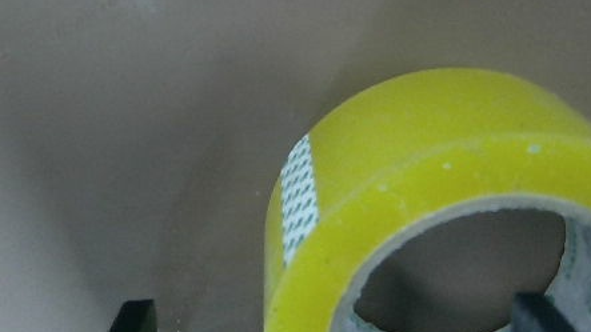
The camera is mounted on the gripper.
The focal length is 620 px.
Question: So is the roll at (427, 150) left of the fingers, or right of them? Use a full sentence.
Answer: For alignment with the roll at (427, 150), the direction of travel is right.

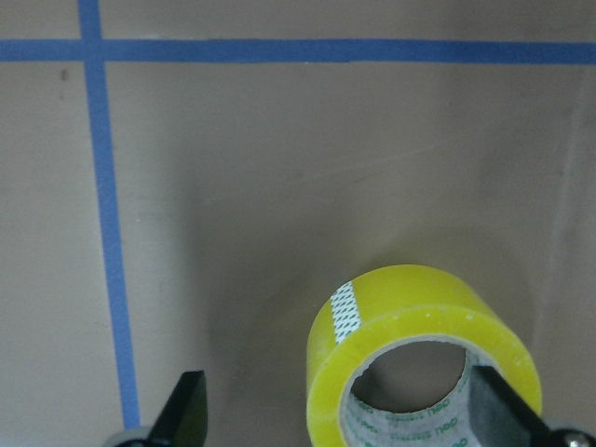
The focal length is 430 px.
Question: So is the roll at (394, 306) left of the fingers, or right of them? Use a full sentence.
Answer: For alignment with the roll at (394, 306), the direction of travel is right.

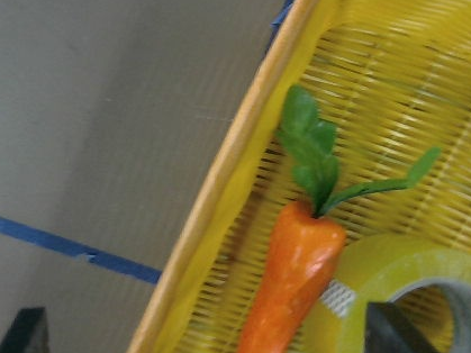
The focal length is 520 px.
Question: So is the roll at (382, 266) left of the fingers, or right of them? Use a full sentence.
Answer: For alignment with the roll at (382, 266), the direction of travel is right.

